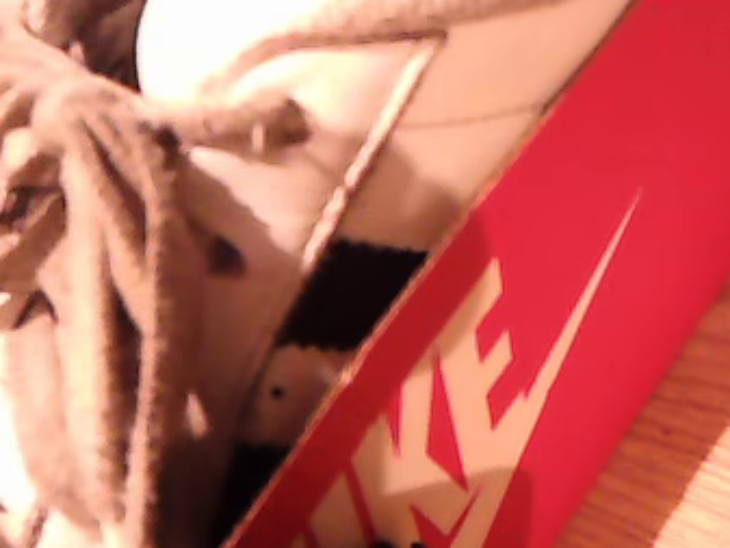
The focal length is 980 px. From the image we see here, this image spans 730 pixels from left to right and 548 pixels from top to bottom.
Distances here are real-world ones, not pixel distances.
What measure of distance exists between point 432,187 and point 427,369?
2.4cm

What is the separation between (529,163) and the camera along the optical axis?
0.415 feet

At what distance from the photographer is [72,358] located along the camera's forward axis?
4.85 inches

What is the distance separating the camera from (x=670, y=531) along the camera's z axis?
17.8cm

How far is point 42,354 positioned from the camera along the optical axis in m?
0.133

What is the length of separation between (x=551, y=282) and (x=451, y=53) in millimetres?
37

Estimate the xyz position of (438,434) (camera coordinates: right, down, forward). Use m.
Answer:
(0.010, 0.022, 0.133)

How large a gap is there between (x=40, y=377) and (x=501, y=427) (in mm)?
66

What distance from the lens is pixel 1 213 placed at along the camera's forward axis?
0.138 m

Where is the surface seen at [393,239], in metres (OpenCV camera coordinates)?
(0.004, -0.004, 0.129)

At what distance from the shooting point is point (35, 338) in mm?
135

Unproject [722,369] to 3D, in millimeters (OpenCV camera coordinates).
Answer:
(70, 19, 192)

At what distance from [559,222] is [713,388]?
73 millimetres

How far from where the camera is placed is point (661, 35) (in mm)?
140

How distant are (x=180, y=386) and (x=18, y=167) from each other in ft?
0.126

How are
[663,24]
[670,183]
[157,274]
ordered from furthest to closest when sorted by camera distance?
[670,183] > [663,24] > [157,274]

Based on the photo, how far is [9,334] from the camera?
0.139 m

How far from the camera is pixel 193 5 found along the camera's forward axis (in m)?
0.126

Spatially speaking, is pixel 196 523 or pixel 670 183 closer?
pixel 196 523

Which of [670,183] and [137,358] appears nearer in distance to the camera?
[137,358]

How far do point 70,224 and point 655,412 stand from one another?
0.120 meters

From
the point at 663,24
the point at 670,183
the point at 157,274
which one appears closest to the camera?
the point at 157,274

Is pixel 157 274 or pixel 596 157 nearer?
pixel 157 274
